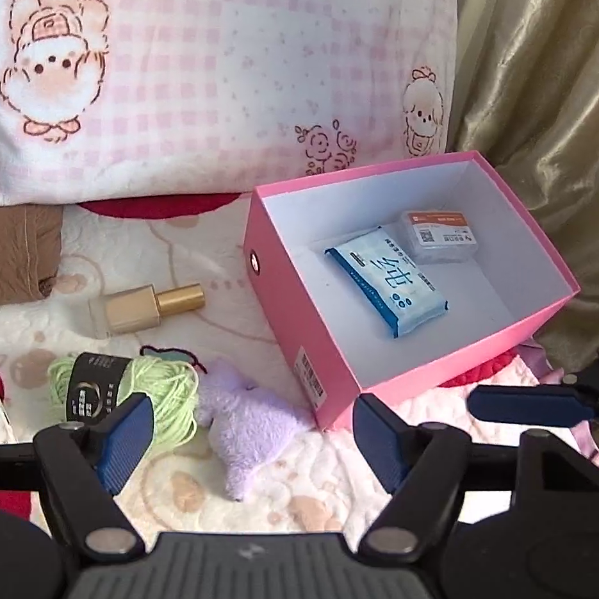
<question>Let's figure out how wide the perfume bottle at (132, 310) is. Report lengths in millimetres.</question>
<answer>38</answer>
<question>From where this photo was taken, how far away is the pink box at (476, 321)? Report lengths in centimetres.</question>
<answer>49.5</answer>
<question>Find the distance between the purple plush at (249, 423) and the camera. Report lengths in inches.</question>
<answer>14.7</answer>
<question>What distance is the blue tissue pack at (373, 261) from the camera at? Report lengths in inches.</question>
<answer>19.4</answer>
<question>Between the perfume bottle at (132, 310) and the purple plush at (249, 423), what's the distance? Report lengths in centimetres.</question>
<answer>15.0</answer>
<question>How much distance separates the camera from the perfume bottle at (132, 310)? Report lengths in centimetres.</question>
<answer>43.1</answer>
